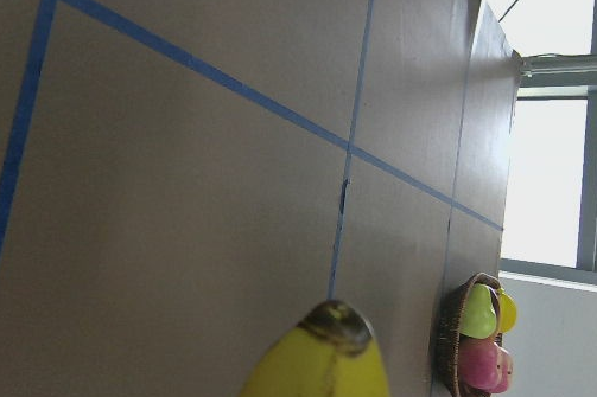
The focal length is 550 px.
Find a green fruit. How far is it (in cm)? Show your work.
Pixel: (480, 317)
Edges: (478, 285), (478, 338)
Size in the image = 338 - 285 = 53 px
Actual size ~ 8.5 cm
Depth = focal length * actual size / size in the image = 550 * 8.5 / 53 = 88.2 cm
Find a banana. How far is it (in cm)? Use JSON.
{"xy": [316, 391], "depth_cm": 12.1}
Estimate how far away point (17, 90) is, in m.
0.30
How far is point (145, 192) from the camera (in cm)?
37.7
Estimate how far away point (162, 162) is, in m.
0.39
